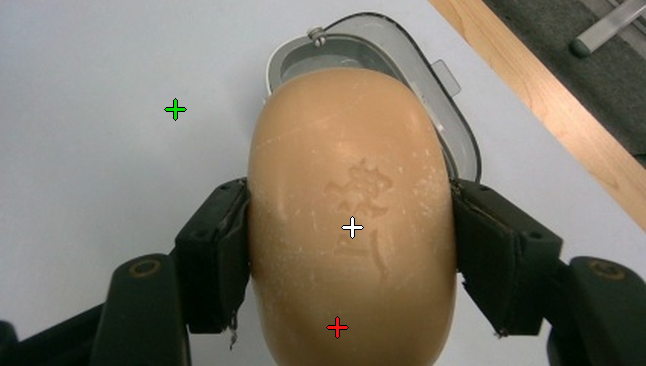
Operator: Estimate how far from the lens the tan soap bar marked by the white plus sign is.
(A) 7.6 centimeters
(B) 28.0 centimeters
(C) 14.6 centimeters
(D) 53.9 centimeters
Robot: A
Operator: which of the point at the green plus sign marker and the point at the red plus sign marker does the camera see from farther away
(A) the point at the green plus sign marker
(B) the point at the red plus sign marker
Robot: A
